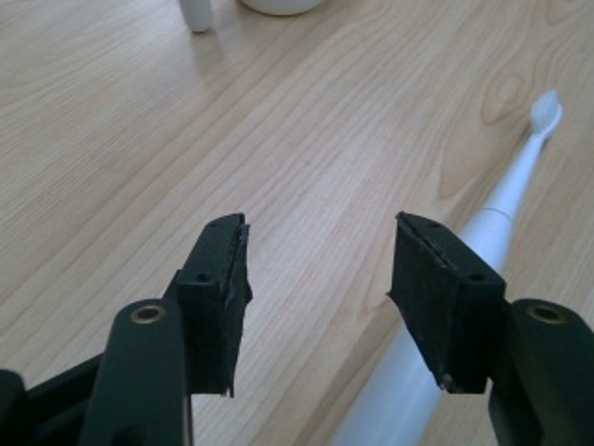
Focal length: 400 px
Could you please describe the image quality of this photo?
The photo is slightly soft and low in resolution, but the main things in it are still easy to make out.

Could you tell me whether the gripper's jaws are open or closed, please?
The gripper's jaws are open, with a clear gap between them.

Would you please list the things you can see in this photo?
I can see a white electric toothbrush, a black two-fingered gripper, a wood-grain surface, and parts of two pale objects at the top edge.

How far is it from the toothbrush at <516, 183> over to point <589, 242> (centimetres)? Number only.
4.4

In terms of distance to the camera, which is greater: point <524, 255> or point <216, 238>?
point <524, 255>

